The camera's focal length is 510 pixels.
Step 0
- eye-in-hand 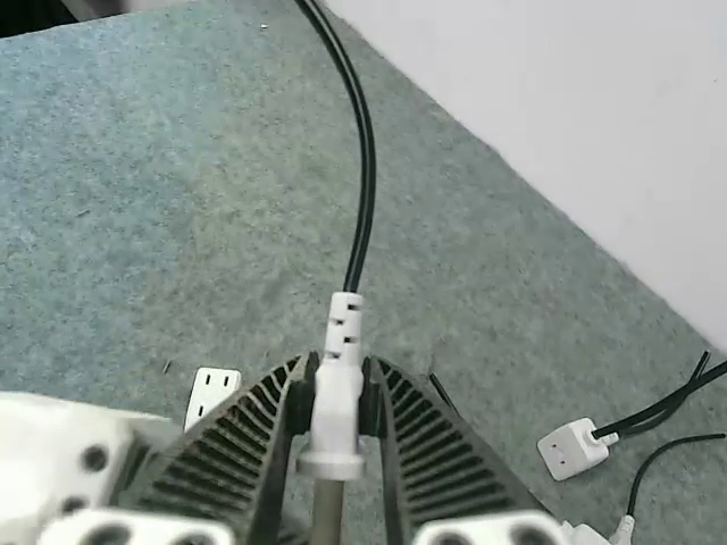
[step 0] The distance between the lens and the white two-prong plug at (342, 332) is 12.3 cm.
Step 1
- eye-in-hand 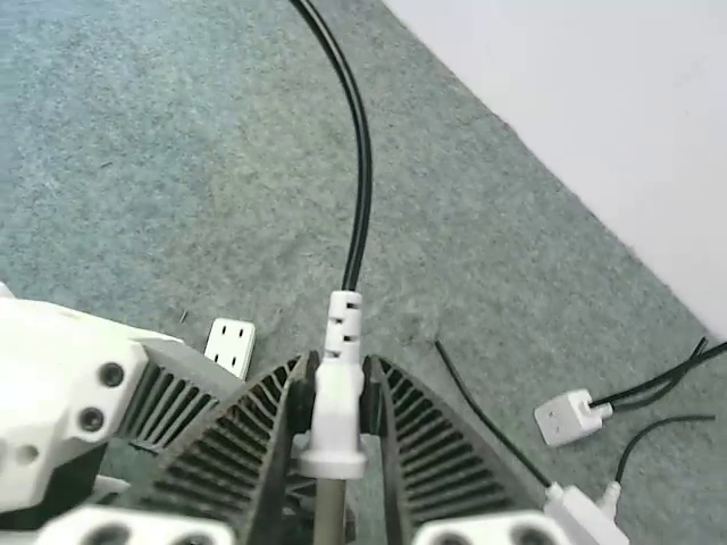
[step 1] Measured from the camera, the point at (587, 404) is 35.8 cm away.
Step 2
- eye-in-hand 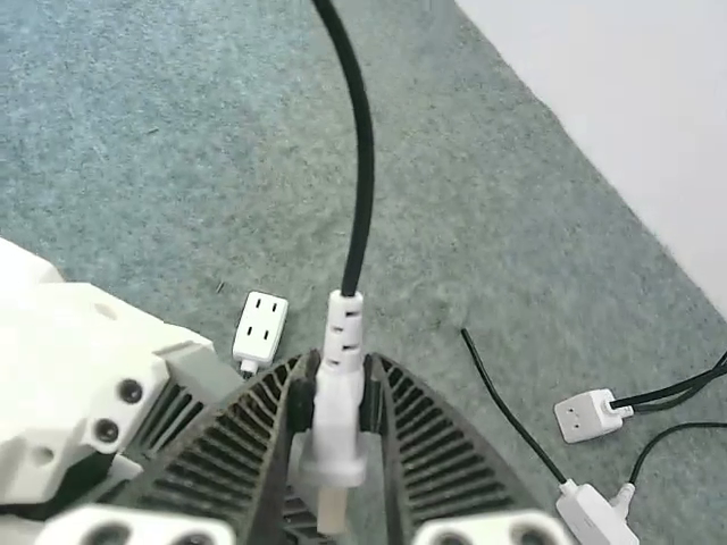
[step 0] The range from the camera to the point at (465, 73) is 55.9 cm.
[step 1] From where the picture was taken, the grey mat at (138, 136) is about 45.6 cm away.
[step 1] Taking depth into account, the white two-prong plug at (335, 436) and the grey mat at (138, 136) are 42.6 cm apart.
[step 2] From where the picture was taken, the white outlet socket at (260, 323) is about 36.5 cm away.
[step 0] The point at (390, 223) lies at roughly 48.3 cm from the camera.
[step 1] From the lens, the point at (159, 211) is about 42.1 cm away.
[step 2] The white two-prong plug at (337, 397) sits 11.7 cm from the camera.
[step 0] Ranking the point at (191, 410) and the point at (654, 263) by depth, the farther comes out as the point at (654, 263).
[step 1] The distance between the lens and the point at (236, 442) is 9.0 cm.
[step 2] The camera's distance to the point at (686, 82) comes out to 44.3 cm.
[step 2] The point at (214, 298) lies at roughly 38.6 cm from the camera.
